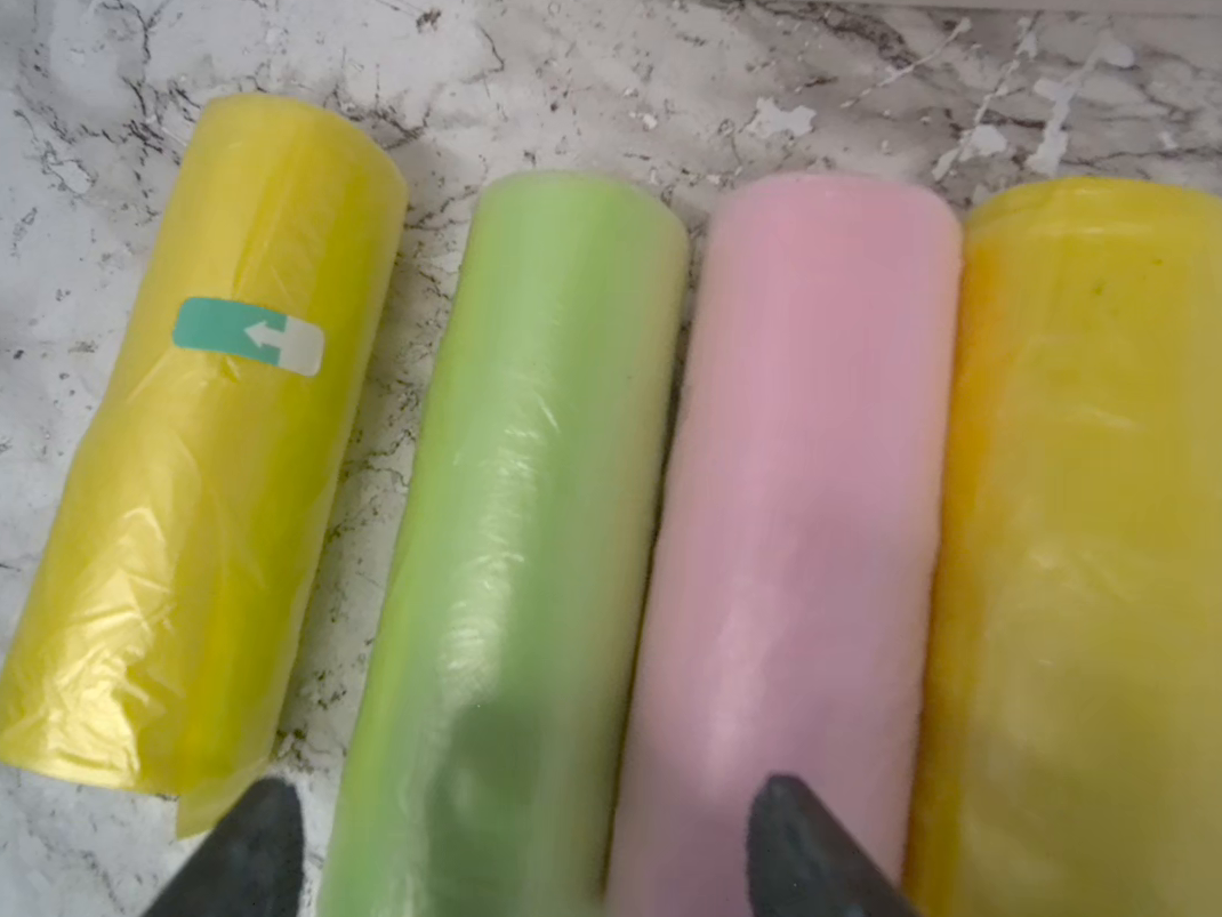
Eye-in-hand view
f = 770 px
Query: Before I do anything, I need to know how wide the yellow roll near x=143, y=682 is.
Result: It's about 4.7 cm across.
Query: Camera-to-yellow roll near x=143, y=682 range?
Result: The yellow roll near x=143, y=682 sits about 13.2 cm away.
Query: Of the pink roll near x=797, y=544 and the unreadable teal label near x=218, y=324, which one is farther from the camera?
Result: I'd go with the unreadable teal label.
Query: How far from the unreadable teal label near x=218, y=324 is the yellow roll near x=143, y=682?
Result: Around 6.1 cm, point to point.
